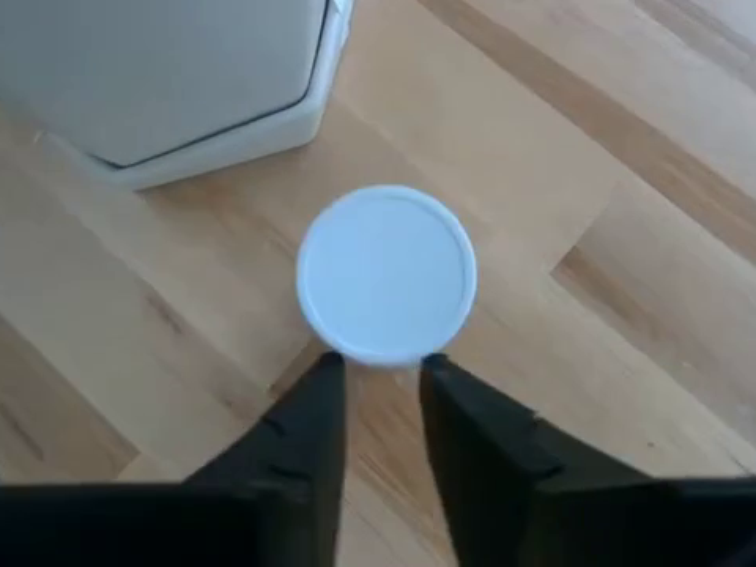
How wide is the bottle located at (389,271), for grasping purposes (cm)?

About 3.4 centimetres.

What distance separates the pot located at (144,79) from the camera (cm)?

10.4 centimetres, roughly.

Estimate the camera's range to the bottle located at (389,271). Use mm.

The bottle located at (389,271) sits about 97 millimetres away.

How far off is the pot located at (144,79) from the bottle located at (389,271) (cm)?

The distance is about 6.4 centimetres.

